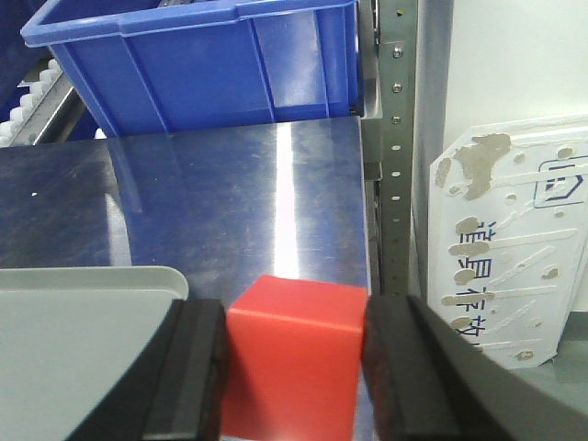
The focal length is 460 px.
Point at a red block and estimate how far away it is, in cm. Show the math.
Location: (295, 330)
Edges: (231, 355), (359, 368)
Apparent span = √((359 - 231)² + (368 - 355)²) = 129 px
Physical span ≈ 3.0 cm
Distance = focal length × physical span / apparent span = 460 × 3.0 / 129 = 10.7 cm
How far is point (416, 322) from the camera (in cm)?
10.1
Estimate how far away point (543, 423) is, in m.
0.064
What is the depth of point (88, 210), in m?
0.451
